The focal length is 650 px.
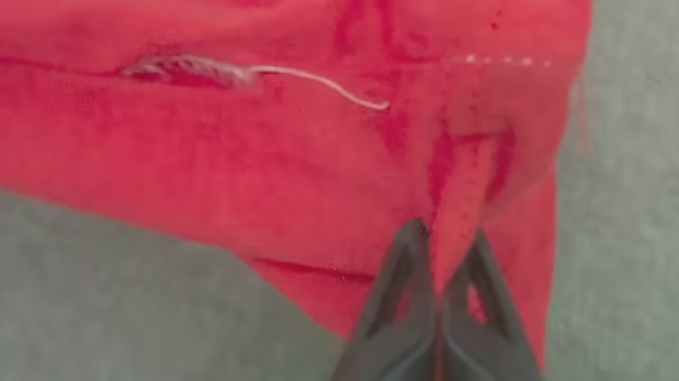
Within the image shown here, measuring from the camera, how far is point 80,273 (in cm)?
15.1

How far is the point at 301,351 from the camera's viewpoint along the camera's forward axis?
0.472 ft

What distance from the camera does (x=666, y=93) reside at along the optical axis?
0.184 meters

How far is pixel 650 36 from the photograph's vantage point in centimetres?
19.4

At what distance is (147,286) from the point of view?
150 millimetres

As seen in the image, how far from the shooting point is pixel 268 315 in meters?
0.147

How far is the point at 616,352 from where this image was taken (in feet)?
0.477

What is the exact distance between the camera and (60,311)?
0.148 metres

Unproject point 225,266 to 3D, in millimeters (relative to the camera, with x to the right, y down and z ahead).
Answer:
(-24, 16, 152)

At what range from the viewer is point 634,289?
0.153 m
